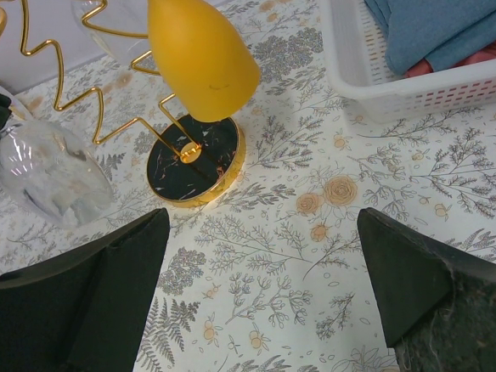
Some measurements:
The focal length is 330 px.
How far should the end effector advance along its axis to be level with the blue cloth at (x=438, y=13) in cm?
26.4 cm in the pointing direction.
left or right of the jaws: the white basket at (x=352, y=64)
I'm going with right.
What's the approach-axis offset to the white basket at (x=352, y=64) from the fingertips in cm?
27.5 cm.
By how much, and which way, is the blue cloth at (x=438, y=13) off to the side of the gripper in cm?
Roughly 17.9 cm to the right.
